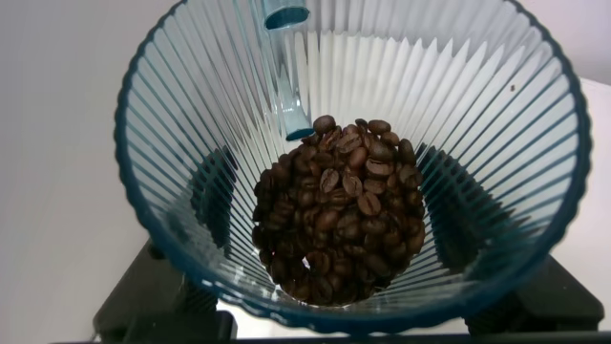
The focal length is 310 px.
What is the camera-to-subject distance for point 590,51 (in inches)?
11.10

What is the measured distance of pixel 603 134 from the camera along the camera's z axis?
0.830 feet

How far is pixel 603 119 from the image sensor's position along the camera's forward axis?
0.262 m

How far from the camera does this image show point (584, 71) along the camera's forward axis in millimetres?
295

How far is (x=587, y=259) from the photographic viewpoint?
19.9 centimetres

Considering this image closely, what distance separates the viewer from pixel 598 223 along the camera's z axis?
21.1 centimetres

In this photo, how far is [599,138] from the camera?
25.2 cm

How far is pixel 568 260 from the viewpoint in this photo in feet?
0.653

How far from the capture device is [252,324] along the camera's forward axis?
18.7 cm
